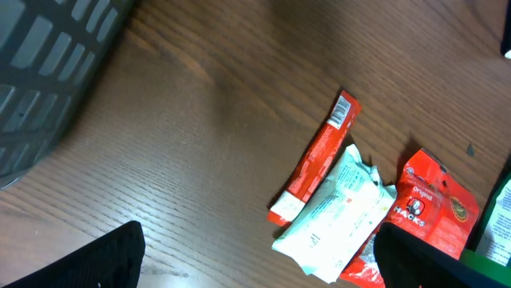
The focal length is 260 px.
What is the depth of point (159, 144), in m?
0.248
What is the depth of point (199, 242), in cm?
26.0
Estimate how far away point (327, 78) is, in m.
0.277
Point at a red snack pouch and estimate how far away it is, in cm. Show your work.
Location: (314, 164)
Edges: (278, 224), (354, 98)
Size in pixels = √((354 − 278)² + (224 − 98)²) = 147 px
True size ≈ 15.5 cm
Distance from the camera = focal length × true size ÷ size in pixels = 260 × 15.5 ÷ 147 = 27.4 cm
